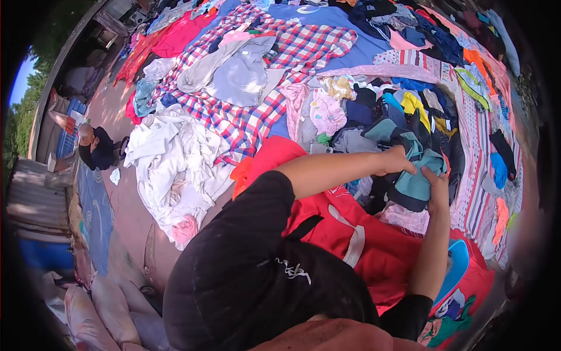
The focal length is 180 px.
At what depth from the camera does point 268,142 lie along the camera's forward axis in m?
0.496

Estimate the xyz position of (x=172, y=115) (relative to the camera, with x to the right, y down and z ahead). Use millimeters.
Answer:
(-759, -373, 1106)

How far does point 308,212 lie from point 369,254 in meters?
0.232

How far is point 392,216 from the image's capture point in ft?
1.881

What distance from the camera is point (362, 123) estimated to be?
30.58 inches

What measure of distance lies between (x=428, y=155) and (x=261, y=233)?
0.430 m

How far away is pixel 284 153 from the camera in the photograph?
0.454 metres

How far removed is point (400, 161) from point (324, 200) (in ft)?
0.915

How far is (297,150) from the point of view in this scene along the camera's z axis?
468 millimetres

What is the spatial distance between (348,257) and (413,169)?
0.989ft

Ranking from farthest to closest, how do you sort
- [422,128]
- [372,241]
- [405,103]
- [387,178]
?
[405,103]
[422,128]
[372,241]
[387,178]

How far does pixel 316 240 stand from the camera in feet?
1.529

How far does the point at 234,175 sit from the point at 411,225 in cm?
94.4

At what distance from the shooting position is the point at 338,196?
578 millimetres

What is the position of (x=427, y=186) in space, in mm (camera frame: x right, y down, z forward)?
(383, 51, 335)

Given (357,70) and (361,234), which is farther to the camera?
(357,70)

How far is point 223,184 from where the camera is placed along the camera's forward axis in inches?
42.03

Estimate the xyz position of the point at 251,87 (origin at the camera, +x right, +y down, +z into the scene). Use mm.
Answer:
(-171, -527, 1099)

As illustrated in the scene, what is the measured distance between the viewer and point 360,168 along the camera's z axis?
36.2cm

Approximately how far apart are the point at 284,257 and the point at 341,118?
0.767m

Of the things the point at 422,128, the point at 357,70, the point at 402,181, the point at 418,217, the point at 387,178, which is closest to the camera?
the point at 402,181

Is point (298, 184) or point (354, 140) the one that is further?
point (354, 140)

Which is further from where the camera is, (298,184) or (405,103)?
(405,103)
